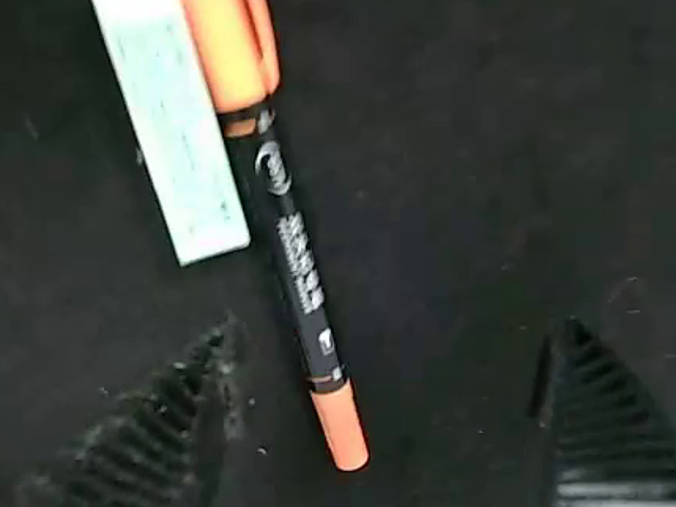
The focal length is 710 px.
the orange-capped black pen at (278, 241) camera distance: 16.4 cm
the spot at (546, 240) camera distance: 19.4 cm
the spot at (415, 362) camera distance: 19.5 cm
the pale green rectangular eraser block at (169, 115) camera distance: 14.3 cm
the spot at (372, 22) camera distance: 16.5 cm
